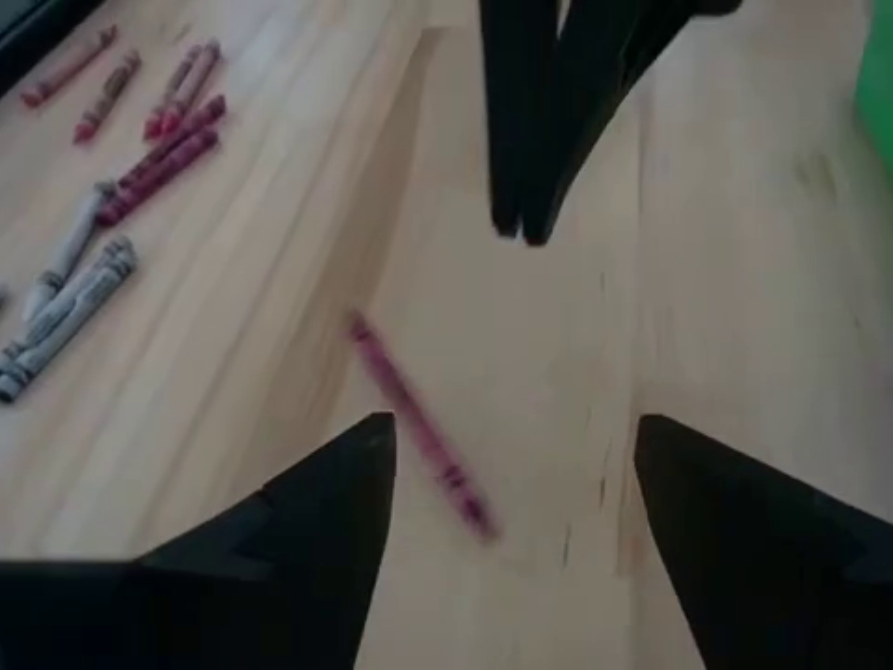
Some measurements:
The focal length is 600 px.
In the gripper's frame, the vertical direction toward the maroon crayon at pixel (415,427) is down.
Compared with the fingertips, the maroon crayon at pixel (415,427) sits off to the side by 3.2 cm left.
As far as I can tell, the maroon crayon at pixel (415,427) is 22.2 cm from the camera.
